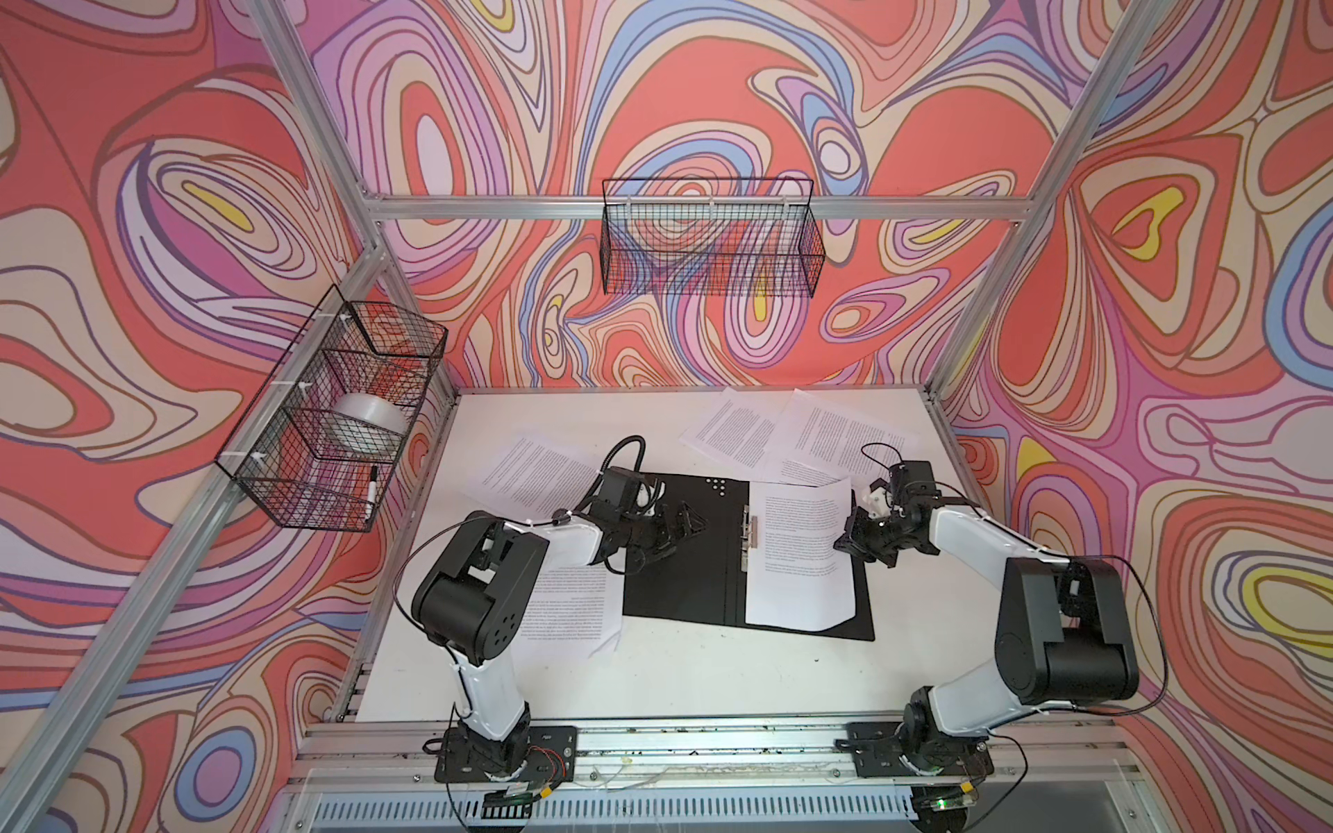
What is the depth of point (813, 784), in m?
0.731
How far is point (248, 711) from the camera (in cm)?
66.6
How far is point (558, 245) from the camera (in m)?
0.996
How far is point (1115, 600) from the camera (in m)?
0.470
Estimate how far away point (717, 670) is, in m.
0.835
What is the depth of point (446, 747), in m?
0.745
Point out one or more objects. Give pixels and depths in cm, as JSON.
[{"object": "white tape roll", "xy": [360, 425], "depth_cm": 70.9}, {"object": "metal folder clip", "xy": [750, 532], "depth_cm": 97.8}]
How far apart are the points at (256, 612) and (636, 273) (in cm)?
83.8
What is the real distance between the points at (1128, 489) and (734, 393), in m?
0.743
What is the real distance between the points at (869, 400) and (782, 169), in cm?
59.2
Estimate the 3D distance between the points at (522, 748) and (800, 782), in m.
0.396
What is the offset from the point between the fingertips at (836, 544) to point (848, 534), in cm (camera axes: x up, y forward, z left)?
3.8, -10.3, 1.3
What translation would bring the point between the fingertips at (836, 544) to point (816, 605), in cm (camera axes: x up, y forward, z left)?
-9.8, -4.4, 4.8
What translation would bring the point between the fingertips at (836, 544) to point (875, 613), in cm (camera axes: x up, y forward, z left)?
-11.0, -4.8, -5.2
